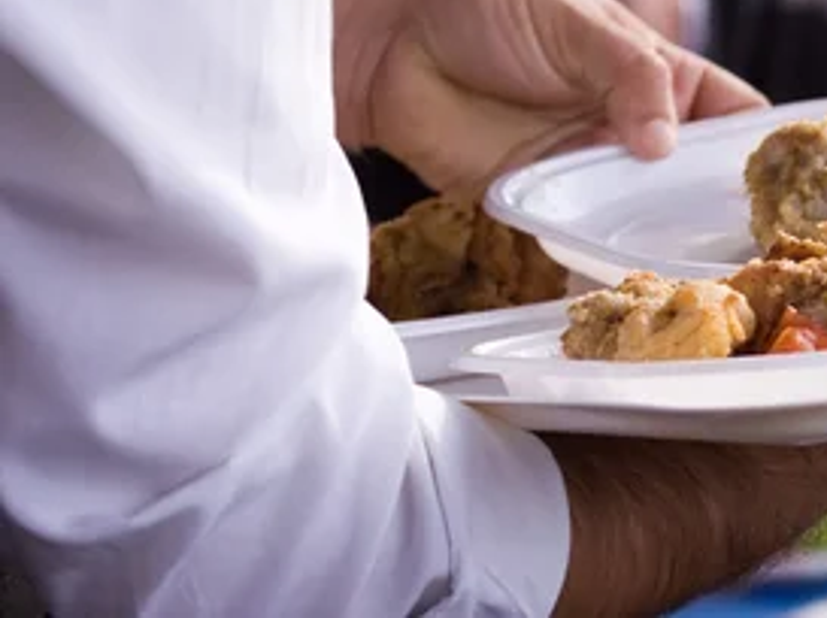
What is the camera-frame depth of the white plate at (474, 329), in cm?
119.6
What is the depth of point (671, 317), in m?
1.130
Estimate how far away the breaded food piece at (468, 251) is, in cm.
130.3
